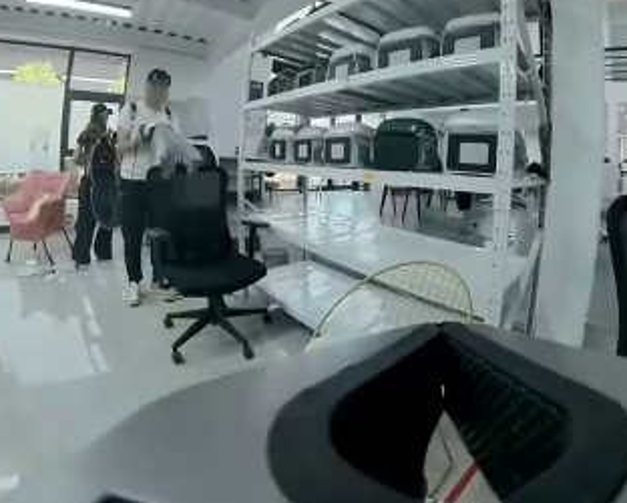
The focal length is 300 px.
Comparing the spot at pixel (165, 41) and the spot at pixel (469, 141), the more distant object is the spot at pixel (165, 41).
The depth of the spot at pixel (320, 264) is 2.66m.
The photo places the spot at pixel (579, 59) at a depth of 0.70m.
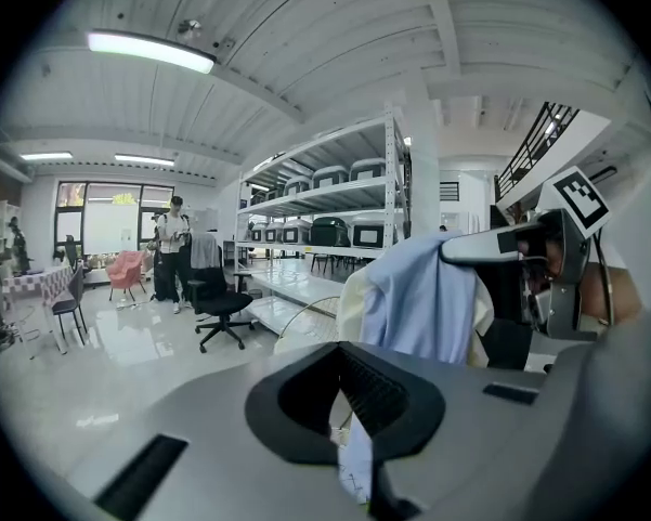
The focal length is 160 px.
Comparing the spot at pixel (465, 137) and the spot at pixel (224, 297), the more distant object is the spot at pixel (465, 137).
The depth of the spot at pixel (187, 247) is 1.42m.
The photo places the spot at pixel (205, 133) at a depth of 2.01m.
